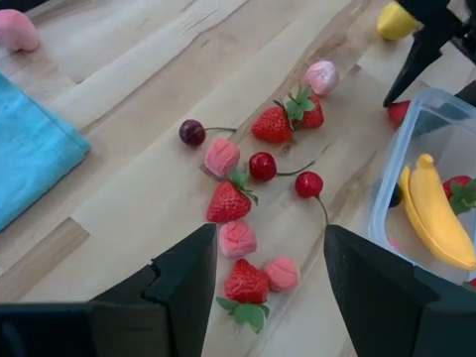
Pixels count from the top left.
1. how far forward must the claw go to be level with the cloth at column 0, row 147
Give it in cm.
13.9 centimetres
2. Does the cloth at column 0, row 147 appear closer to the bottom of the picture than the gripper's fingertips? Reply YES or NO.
NO
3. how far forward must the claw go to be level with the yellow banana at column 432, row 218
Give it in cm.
14.2 centimetres
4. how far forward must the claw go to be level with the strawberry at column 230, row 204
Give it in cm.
12.9 centimetres
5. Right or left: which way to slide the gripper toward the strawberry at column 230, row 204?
Left
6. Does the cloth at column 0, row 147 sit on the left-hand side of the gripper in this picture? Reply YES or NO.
YES
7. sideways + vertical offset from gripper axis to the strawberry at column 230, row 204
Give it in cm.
2.0 centimetres to the left and 4.4 centimetres down
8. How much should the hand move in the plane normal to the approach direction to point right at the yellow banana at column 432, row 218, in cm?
14.6 centimetres to the right and 6.2 centimetres down
